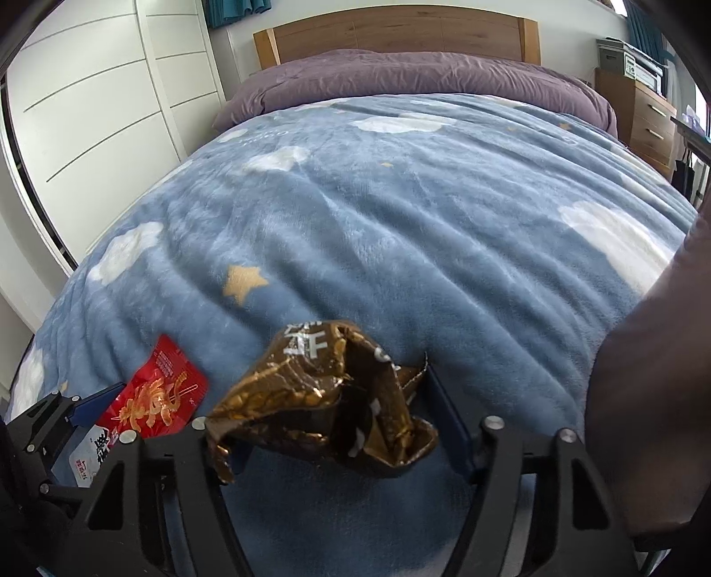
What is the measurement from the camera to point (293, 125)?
51.1 cm

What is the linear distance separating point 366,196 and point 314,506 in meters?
0.212

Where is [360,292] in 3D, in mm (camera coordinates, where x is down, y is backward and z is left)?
(-2, -144, -7)

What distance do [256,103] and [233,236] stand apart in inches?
35.89

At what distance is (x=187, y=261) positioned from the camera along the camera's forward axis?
0.200 m

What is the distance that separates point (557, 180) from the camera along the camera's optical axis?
8.31 inches

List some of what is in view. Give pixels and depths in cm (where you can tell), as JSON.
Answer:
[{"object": "red packet", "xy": [155, 399], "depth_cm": 11.5}, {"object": "purple duvet", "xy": [422, 75], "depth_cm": 63.6}, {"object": "wooden headboard", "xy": [400, 31]}, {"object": "dark sleeve", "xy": [644, 377]}]

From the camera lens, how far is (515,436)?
0.062 m

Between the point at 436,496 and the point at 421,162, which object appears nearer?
the point at 436,496

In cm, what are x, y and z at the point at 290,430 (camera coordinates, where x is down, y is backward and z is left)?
(3.7, -6.8, 1.6)

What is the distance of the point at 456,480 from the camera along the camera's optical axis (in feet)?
0.261

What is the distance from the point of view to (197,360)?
5.25 inches

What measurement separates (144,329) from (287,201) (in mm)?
161

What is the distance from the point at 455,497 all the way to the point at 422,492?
13mm

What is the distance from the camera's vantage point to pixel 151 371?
5.03 inches

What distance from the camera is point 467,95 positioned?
0.599 m

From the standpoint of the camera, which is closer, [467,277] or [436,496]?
[436,496]

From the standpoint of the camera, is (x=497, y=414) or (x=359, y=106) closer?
(x=497, y=414)
